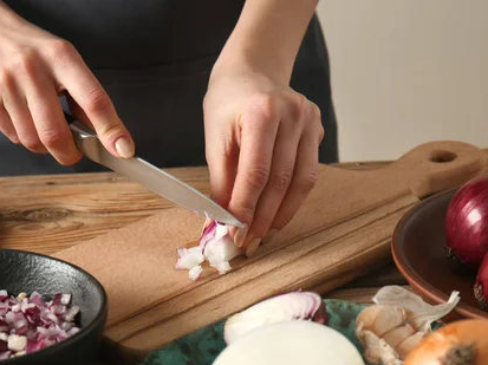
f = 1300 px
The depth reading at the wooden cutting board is 103.6 centimetres.
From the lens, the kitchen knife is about 101.6 centimetres away.
